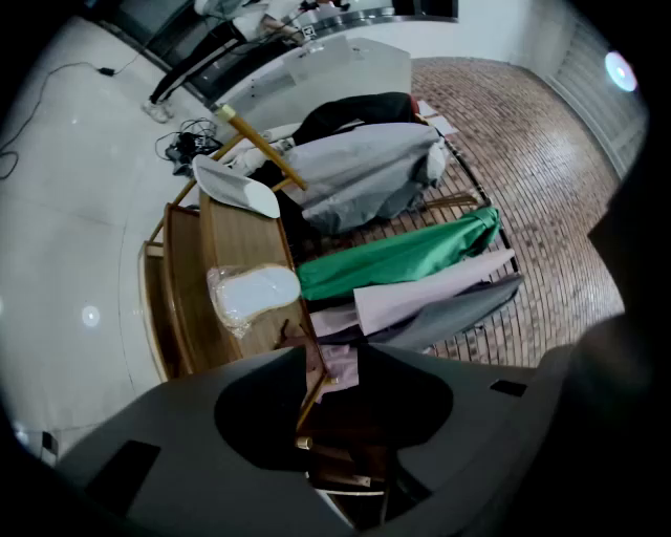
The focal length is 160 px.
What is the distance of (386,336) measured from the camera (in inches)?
13.68

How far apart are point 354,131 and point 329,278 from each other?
1.682ft

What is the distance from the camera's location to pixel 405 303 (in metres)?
0.342

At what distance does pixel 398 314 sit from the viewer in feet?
1.111

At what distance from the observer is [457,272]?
34.0cm

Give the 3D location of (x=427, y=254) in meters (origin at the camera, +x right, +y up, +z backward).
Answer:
(0.238, 0.032, -0.363)

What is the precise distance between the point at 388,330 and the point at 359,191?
50.8cm

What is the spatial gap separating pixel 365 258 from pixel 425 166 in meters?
0.454

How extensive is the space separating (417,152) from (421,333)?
60.2 cm

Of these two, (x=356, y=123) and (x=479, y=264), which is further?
(x=356, y=123)

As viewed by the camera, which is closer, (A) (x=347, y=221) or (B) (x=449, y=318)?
(B) (x=449, y=318)

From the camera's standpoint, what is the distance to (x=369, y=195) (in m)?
0.599

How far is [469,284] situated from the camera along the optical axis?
1.069 ft

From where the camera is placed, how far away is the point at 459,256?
36.7 cm

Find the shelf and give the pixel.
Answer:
[236,236]

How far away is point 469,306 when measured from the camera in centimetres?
32.8

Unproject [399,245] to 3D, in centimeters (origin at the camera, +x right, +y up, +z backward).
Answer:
(17.6, 5.5, -39.2)

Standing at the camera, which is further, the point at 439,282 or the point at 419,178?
the point at 419,178
